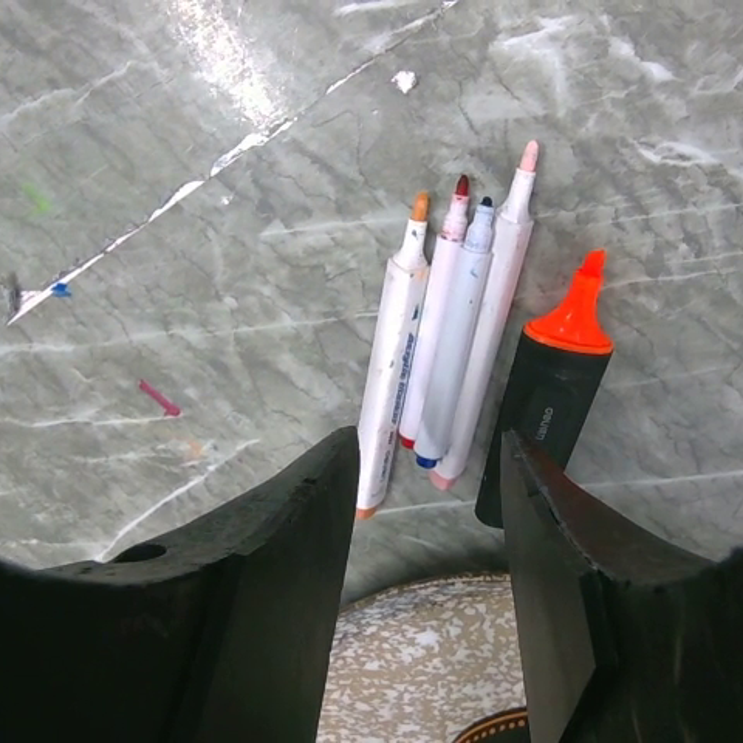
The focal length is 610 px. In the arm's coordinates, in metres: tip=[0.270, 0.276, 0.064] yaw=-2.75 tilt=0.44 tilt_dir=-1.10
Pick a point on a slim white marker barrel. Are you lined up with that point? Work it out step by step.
Slim white marker barrel: pixel (472, 263)
Where the gripper would land: (436, 375)
Gap right in the image ≈ 0.011 m
Gap up in the image ≈ 0.034 m
Image right, in the arm's axes = (cos(yaw), sin(yaw)) = (cos(-2.75), sin(-2.75)) = (-0.924, -0.382)
Image up, in the arm's axes = (-sin(yaw), cos(yaw)) = (0.382, -0.924)
Move = gap right × image right + gap up × image up = 0.011 × (-0.924, -0.382) + 0.034 × (0.382, -0.924) = (0.003, -0.036) m
Goal = tip + move = (0.270, 0.276) + (0.003, -0.036) = (0.273, 0.240) m
Distance to move = √(0.003² + (-0.036)²) = 0.036 m
Lined up (within 0.02 m)? 0.036 ≥ 0.02, so no
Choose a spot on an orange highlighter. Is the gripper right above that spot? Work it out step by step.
Orange highlighter: pixel (565, 349)
Where the gripper would land: (436, 375)
Gap right in the image ≈ 0.038 m
Gap up in the image ≈ 0.010 m
Image right, in the arm's axes = (cos(yaw), sin(yaw)) = (cos(-2.75), sin(-2.75)) = (-0.924, -0.382)
Image up, in the arm's axes = (-sin(yaw), cos(yaw)) = (0.382, -0.924)
Move = gap right × image right + gap up × image up = 0.038 × (-0.924, -0.382) + 0.010 × (0.382, -0.924) = (-0.031, -0.024) m
Goal = tip + move = (0.270, 0.276) + (-0.031, -0.024) = (0.239, 0.252) m
Distance to move = √((-0.031)² + (-0.024)²) = 0.039 m
Lined up (within 0.02 m)? 0.039 ≥ 0.02, so no
